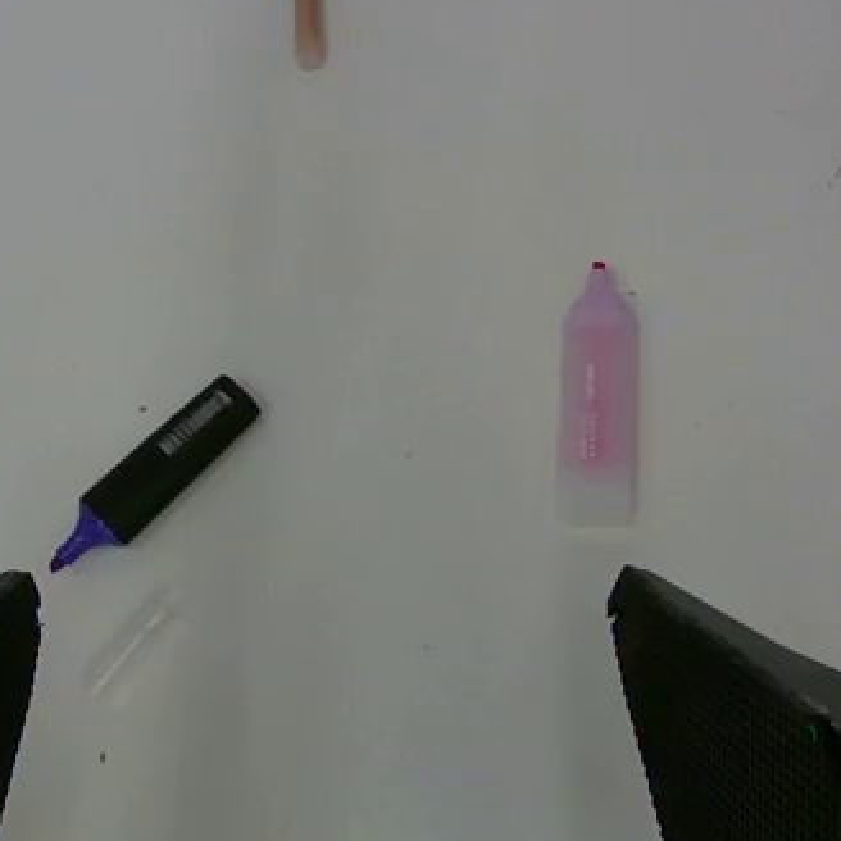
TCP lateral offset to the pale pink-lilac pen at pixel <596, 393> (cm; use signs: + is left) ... -9.7
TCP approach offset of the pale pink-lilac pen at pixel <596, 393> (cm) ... 16.9
